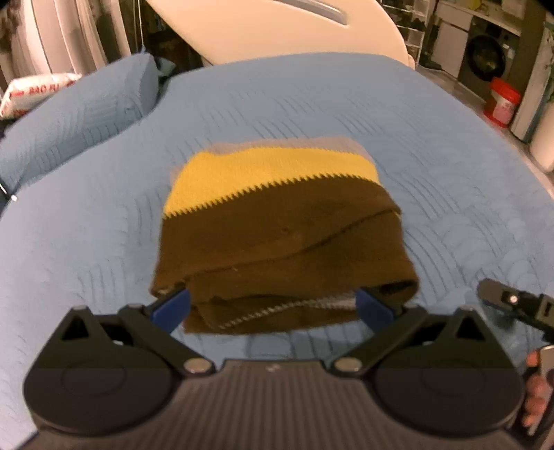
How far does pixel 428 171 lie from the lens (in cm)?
32.8

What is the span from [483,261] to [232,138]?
394 millimetres

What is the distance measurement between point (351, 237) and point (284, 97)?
399 mm

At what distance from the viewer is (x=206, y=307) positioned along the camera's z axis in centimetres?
19.3

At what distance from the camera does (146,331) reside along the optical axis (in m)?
0.074

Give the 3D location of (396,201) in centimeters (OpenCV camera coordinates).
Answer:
(15.1, -4.2, 29.3)

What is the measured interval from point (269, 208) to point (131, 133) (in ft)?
1.357

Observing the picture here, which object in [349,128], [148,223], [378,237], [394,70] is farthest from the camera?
[394,70]

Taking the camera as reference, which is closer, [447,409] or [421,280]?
[447,409]

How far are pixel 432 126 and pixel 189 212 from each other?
47.5cm

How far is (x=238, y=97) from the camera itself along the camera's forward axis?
18.87 inches

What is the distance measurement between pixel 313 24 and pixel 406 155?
760 millimetres

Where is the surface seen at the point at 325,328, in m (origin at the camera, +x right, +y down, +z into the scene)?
(0.044, 0.079, 0.206)

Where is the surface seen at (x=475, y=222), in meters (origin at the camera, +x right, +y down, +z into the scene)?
(0.272, -0.018, 0.269)

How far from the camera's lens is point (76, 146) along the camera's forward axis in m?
0.479

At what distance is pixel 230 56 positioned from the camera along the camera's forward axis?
31.33 inches

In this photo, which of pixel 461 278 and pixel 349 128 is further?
pixel 349 128

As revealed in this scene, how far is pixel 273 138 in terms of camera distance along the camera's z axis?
0.377 m

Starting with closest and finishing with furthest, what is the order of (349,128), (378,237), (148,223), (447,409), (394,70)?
1. (447,409)
2. (378,237)
3. (148,223)
4. (349,128)
5. (394,70)

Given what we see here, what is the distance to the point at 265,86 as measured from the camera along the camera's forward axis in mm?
508

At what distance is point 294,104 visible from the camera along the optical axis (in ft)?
1.467

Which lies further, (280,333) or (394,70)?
(394,70)

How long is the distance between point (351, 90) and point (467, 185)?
32.8cm
